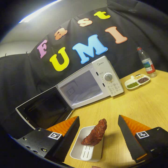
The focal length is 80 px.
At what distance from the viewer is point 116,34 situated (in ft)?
2.053

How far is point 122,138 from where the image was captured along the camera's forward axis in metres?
0.123

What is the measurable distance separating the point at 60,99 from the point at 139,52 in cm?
58.1

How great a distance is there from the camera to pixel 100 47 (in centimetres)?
72.4

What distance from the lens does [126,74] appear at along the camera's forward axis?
679 millimetres

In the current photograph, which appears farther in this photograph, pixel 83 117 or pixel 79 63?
pixel 79 63

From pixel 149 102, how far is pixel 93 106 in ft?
0.931

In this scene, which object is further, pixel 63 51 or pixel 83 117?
pixel 63 51

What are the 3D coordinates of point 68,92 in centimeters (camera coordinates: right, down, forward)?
(-10.4, 5.9, 49.0)

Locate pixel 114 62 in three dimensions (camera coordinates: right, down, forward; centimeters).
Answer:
(29.5, -25.4, 70.6)

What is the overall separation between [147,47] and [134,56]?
0.197 meters

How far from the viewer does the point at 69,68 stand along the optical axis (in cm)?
89.8

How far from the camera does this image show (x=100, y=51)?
28.91 inches

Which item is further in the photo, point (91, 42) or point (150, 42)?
point (91, 42)

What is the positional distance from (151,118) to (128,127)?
0.120 m

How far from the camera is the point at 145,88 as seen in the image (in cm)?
26.1

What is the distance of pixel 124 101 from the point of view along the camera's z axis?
0.280m
